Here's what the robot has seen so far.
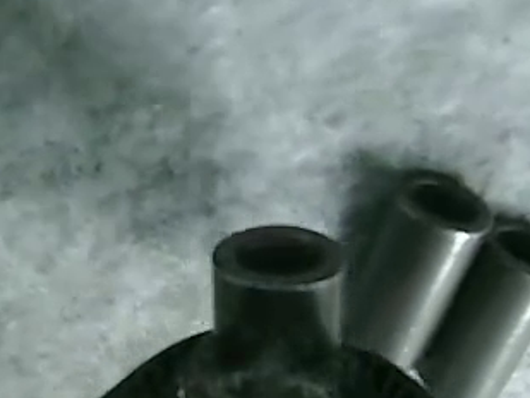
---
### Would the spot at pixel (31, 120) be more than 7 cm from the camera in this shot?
yep

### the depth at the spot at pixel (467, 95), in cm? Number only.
12.6

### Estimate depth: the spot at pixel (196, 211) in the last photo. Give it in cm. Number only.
14.1

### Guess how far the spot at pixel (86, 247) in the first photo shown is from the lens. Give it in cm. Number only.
14.6

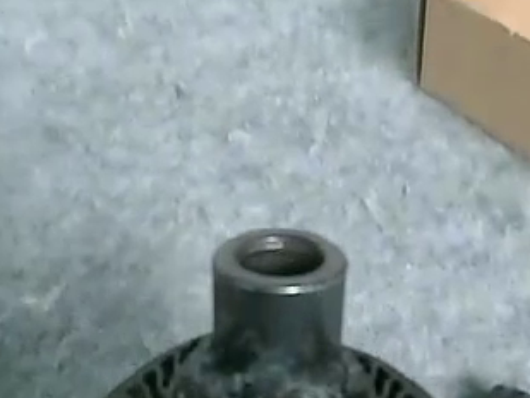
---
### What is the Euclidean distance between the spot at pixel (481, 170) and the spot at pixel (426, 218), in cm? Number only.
2.3

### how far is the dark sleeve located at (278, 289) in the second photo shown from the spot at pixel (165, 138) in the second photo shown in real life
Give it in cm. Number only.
15.6

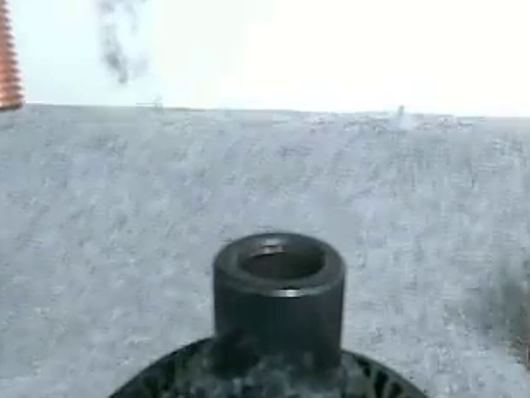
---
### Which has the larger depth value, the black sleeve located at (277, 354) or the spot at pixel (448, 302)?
spot at pixel (448, 302)

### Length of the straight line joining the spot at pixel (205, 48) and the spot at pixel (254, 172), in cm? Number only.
9.9

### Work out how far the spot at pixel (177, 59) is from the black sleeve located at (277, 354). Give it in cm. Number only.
39.2

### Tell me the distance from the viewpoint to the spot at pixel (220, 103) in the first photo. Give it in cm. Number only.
12.9

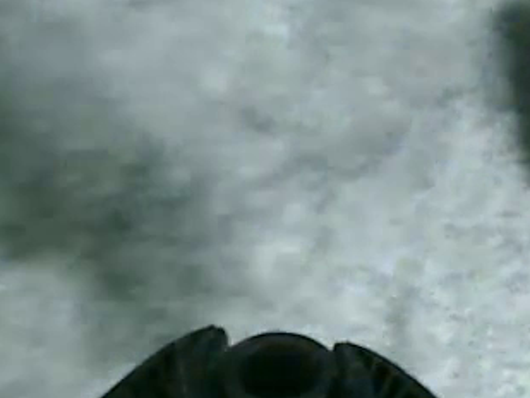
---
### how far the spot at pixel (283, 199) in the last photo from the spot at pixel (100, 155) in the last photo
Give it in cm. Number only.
3.1

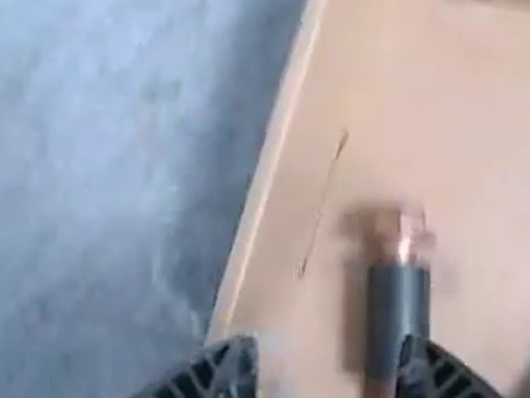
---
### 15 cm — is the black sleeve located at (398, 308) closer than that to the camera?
nope

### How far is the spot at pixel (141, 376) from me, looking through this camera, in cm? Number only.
23.8

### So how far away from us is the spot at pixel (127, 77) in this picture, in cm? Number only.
26.0

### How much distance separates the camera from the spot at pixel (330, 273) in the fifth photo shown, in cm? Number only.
22.6

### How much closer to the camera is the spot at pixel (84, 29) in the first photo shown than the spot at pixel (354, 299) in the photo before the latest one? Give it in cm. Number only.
2.3

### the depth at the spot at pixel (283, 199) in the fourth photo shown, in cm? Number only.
13.3

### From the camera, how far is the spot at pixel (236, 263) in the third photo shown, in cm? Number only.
10.3

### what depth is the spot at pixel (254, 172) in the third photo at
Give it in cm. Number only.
40.6

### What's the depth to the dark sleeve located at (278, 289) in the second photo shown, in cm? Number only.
9.5

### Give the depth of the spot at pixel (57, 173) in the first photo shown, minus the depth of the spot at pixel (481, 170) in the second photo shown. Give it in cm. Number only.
-8.9

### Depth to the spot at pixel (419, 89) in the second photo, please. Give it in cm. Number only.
24.3

